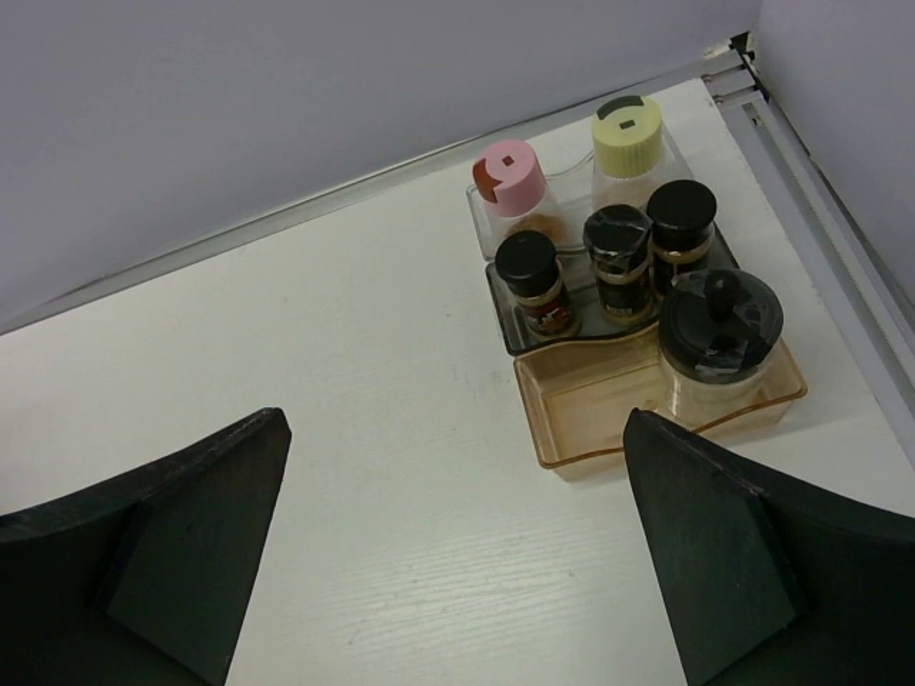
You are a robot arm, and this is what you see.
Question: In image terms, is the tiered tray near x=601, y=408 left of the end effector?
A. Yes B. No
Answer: B.

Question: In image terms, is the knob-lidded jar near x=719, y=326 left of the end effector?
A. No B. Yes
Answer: A.

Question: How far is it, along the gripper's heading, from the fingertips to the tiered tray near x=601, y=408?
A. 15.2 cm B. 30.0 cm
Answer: A.

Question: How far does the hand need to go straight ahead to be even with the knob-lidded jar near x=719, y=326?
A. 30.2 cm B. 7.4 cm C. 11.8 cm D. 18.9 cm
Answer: C.

